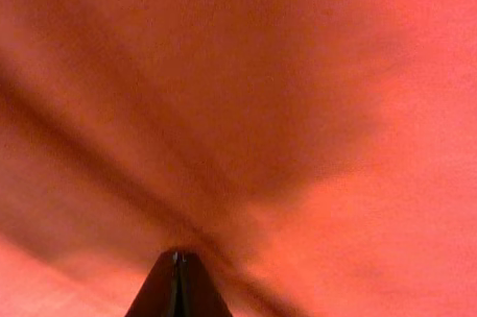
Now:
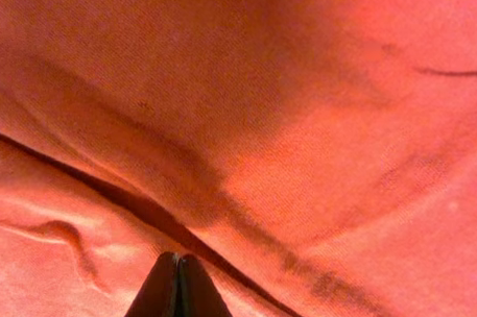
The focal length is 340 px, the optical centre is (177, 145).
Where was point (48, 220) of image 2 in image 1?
hidden
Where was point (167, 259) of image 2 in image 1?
on the gripper
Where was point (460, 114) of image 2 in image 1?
out of view
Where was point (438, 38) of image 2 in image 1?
out of view
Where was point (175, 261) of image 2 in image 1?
on the gripper
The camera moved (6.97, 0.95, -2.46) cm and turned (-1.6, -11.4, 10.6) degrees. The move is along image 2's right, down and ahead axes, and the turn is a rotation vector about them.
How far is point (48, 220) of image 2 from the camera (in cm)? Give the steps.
In image 1: hidden, so can't triangulate
Depth ≈ 12.4 cm
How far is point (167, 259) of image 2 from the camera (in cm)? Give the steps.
In image 1: it moves with the camera, so can't triangulate
Depth ≈ 8.7 cm
